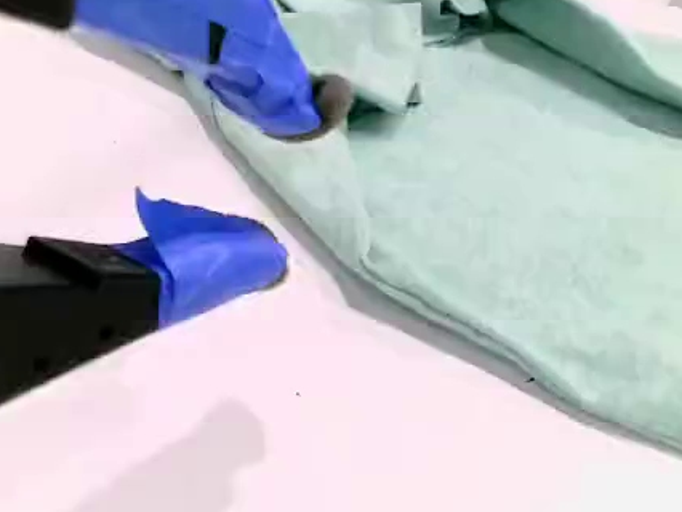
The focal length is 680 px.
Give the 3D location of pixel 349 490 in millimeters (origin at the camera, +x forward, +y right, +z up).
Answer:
(141, 2, -53)

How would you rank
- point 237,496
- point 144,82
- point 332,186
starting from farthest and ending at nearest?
point 144,82, point 332,186, point 237,496

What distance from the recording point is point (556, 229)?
19.1cm

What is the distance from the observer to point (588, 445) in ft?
0.490

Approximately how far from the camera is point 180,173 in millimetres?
234

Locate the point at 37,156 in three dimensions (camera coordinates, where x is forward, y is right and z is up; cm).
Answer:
(24.1, -10.3, 3.8)

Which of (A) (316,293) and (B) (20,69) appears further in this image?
(B) (20,69)

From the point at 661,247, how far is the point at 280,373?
4.27 inches

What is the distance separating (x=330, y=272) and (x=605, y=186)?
0.087 m

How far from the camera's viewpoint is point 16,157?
0.788 ft

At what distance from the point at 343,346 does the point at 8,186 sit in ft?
0.425

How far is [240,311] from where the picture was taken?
0.182 metres

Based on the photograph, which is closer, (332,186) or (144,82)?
(332,186)

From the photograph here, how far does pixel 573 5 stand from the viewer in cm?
23.7

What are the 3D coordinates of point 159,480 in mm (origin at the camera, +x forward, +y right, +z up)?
(143, -37, -51)

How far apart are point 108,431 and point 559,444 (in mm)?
98

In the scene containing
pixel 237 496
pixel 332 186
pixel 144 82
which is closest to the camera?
pixel 237 496

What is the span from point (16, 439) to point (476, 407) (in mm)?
100

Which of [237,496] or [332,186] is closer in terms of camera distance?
[237,496]

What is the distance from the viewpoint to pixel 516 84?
0.245 metres

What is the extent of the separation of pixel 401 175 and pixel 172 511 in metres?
0.121

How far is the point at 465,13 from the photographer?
258 mm

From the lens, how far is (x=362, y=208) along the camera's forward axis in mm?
193
